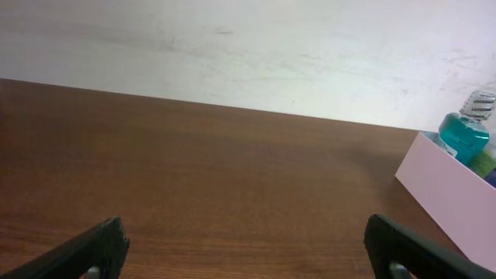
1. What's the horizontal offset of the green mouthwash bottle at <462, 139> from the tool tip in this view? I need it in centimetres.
29.9cm right
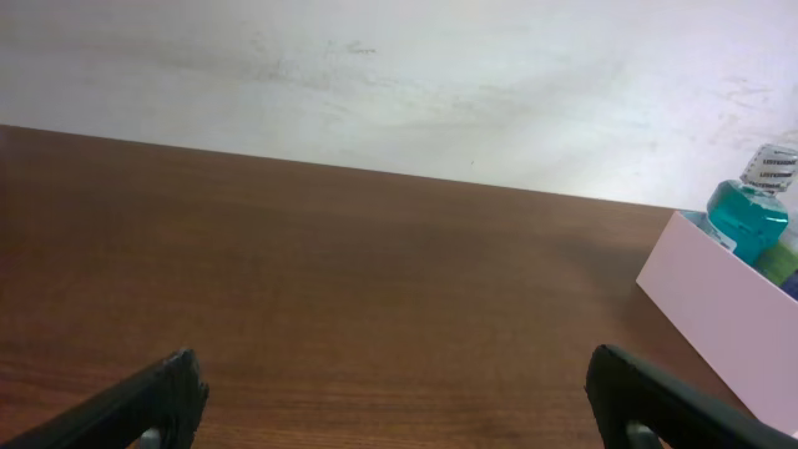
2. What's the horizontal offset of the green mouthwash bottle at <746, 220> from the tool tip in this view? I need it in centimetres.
29.9cm right
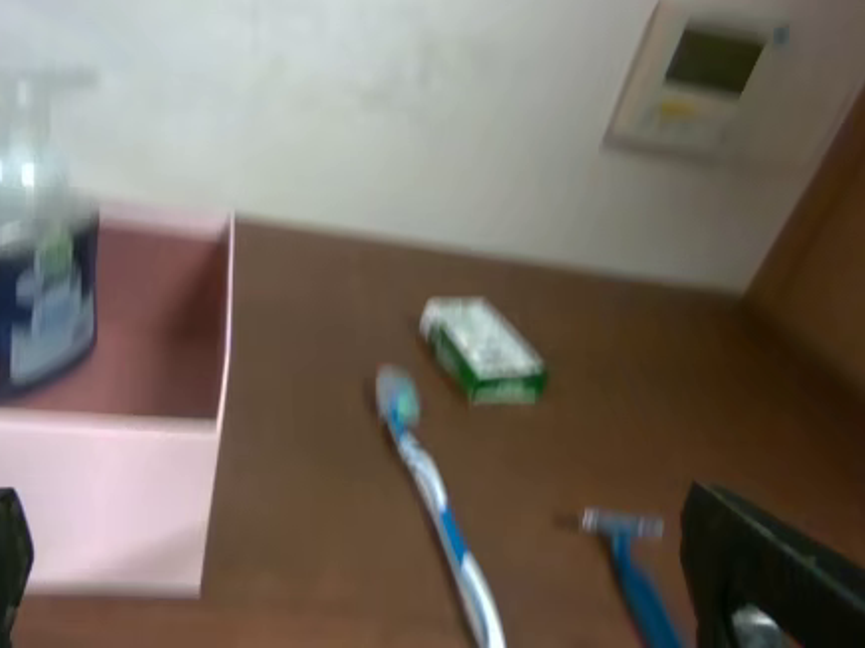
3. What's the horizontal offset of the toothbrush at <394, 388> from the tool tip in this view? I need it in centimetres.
3.3cm right
